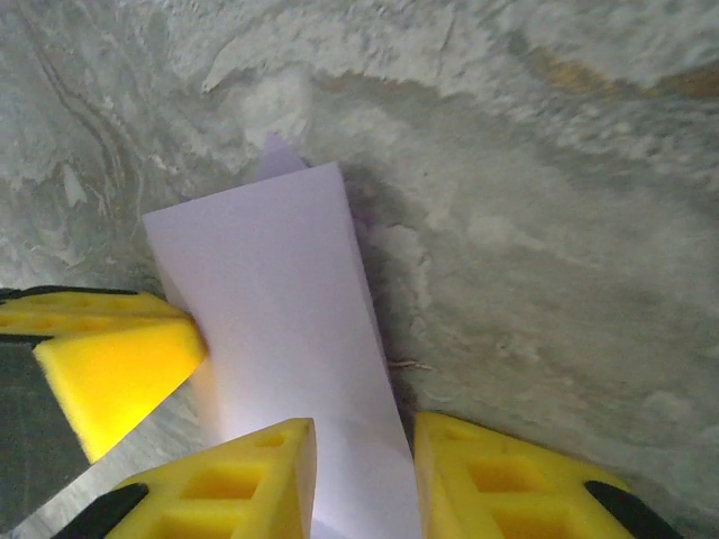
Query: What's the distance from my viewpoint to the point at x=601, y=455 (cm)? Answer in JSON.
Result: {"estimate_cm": 7.2}
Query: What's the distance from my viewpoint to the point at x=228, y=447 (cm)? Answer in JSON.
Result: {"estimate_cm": 7.6}
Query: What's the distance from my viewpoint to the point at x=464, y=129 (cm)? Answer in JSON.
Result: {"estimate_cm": 7.3}
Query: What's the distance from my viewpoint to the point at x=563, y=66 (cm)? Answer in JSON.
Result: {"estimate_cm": 6.2}
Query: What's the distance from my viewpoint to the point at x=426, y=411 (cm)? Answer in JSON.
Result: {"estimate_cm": 9.3}
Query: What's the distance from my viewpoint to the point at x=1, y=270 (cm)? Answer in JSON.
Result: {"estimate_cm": 30.6}
